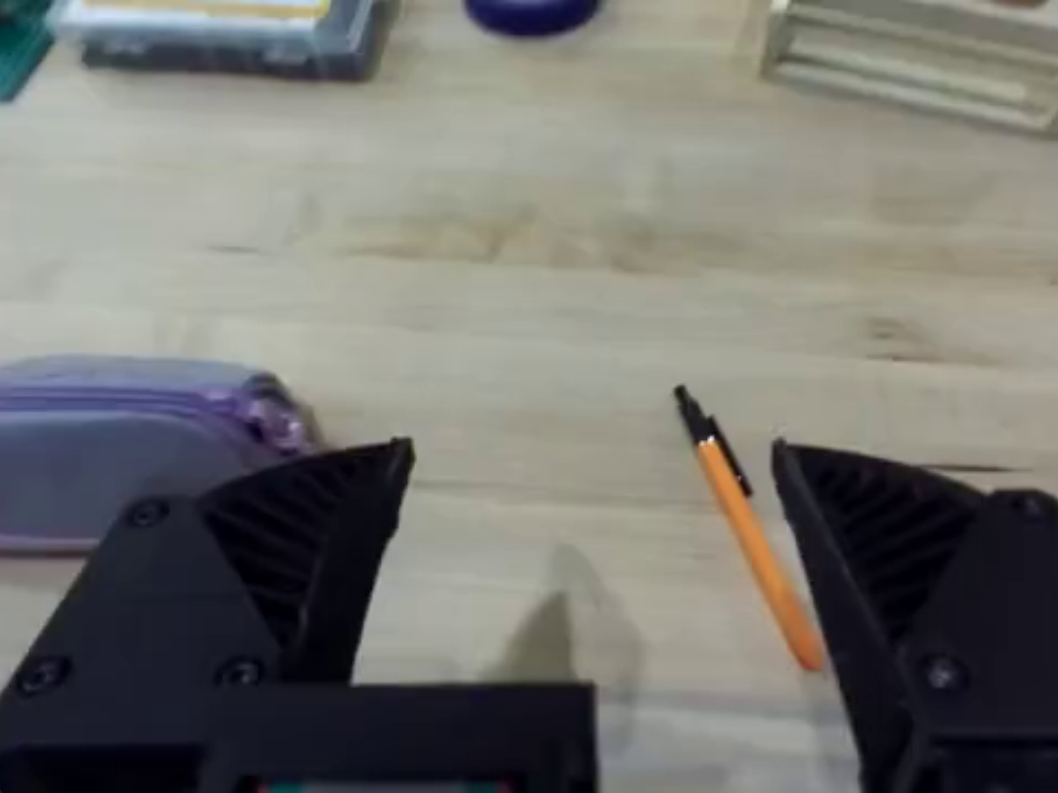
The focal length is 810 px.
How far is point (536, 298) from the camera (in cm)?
44.2
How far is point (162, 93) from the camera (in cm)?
52.0
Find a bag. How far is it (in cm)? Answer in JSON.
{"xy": [25, 448], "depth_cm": 31.9}
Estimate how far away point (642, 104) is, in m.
0.510
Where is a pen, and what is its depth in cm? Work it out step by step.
Pixel: (724, 474)
Opposite edges: (681, 387), (818, 668)
Size in the image = sqrt((818 - 681)^2 + (668 - 387)^2) = 313 px
Real size ≈ 14.4 cm
Depth = focal length * real size / size in the image = 810 * 14.4 / 313 = 37.3 cm
